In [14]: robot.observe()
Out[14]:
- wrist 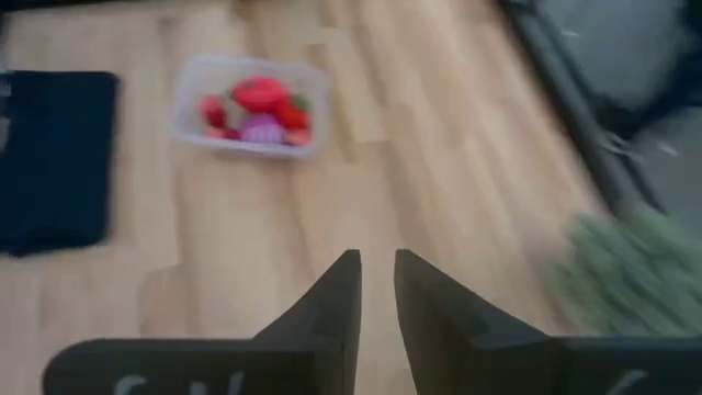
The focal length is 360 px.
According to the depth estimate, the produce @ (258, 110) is 16.8 inches from the camera.
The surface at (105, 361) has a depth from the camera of 1.4 inches.
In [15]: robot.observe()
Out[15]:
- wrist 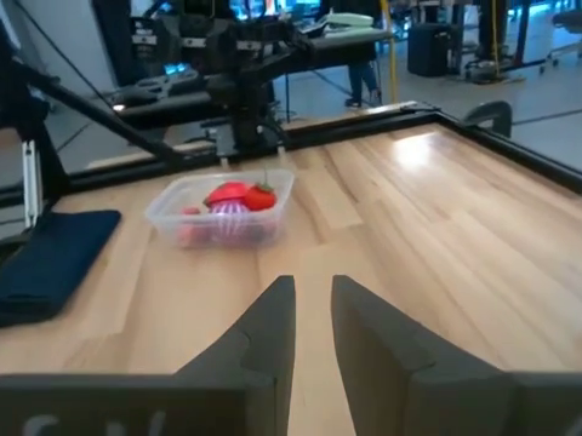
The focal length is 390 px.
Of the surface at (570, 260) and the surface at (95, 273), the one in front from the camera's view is the surface at (570, 260).
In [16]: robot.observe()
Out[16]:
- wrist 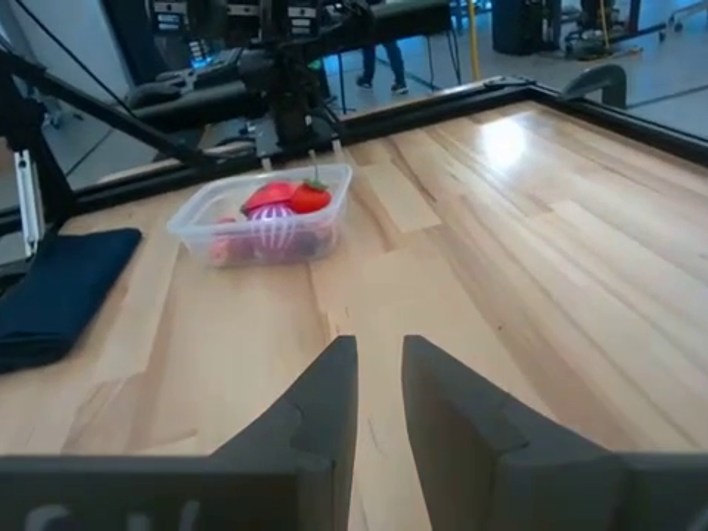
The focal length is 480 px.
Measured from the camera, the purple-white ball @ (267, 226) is 16.7 inches away.
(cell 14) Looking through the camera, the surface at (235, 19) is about 20.6 inches away.
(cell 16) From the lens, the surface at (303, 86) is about 26.7 inches away.
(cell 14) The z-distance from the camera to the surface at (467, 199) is 17.5 inches.
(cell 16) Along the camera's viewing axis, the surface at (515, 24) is 165.9 inches out.
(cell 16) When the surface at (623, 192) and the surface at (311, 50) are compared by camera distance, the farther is the surface at (311, 50).
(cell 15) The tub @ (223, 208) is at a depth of 18.1 inches.
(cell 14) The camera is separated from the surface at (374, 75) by 19.9 inches.
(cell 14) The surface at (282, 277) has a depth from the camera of 15.4 inches.
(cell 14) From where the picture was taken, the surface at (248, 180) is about 17.0 inches away.
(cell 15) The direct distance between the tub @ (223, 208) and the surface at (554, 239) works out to 13.9 inches.
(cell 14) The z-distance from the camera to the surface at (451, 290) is 3.1 inches.
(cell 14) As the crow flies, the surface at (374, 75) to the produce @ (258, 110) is 7.1 inches.
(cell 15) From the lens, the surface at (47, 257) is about 18.9 inches away.
